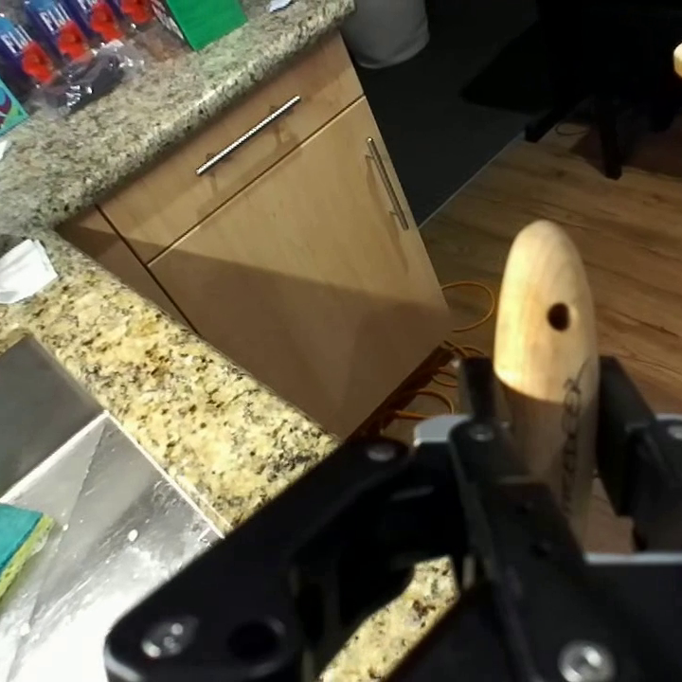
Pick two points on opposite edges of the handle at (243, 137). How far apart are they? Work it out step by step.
Actual size ≈ 19.7 cm
Edges: (196, 173), (299, 97)
Size in the image = √((299 - 196)² + (173 - 97)²) = 128 px
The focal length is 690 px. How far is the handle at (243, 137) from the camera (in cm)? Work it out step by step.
Depth = focal length · actual size / size in the image = 690 · 19.7 / 128 = 106.2 cm
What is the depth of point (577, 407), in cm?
15.2
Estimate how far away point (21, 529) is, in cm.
70.3
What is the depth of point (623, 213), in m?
1.812
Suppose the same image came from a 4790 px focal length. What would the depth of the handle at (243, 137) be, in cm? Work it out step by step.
Depth = focal length · actual size / size in the image = 4790 · 19.7 / 128 = 737.2 cm
